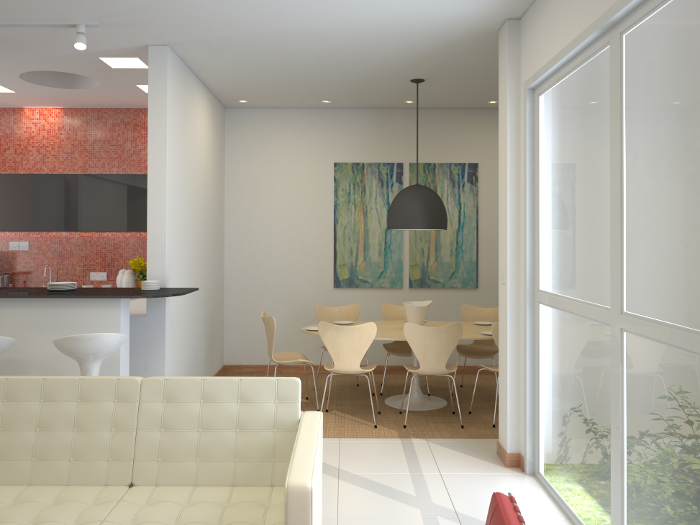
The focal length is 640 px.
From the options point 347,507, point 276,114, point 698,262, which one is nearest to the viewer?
point 698,262

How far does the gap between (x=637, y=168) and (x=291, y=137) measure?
17.3 feet

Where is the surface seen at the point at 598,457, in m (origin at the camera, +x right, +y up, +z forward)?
(1.28, -1.00, 3.36)

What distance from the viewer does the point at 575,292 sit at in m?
3.65

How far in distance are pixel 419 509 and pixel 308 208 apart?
441cm

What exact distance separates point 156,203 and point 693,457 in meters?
4.12

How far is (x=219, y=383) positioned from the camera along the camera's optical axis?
315 centimetres

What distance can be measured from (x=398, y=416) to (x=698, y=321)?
3788mm

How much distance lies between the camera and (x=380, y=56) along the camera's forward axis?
17.8 feet

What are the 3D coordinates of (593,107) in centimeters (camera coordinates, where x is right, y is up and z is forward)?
(129, 82, 334)

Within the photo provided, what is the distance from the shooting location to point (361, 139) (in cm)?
761

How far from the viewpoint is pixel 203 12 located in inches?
172

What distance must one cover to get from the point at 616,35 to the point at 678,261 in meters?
1.20

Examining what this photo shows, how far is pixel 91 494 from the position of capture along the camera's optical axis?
2944 millimetres

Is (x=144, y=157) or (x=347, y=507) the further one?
(x=144, y=157)

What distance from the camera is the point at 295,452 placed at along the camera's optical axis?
2.63 meters

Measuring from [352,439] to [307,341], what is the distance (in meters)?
2.59

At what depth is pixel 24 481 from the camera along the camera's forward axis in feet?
9.96

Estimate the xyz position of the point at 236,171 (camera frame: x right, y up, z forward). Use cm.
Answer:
(-137, 110, 761)

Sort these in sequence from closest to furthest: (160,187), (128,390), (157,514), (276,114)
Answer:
(157,514) < (128,390) < (160,187) < (276,114)

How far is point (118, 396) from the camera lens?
3.14 metres

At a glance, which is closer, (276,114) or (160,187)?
(160,187)
